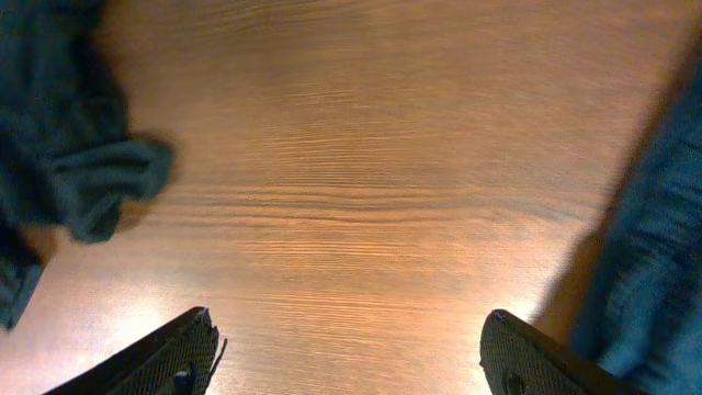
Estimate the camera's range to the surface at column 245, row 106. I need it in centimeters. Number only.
31.4
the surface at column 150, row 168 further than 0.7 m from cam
No
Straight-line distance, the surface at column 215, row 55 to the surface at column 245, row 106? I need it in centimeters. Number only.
5.5
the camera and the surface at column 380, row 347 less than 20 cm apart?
No
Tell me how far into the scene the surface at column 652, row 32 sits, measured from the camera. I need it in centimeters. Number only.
24.1
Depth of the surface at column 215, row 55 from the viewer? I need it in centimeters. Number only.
31.7
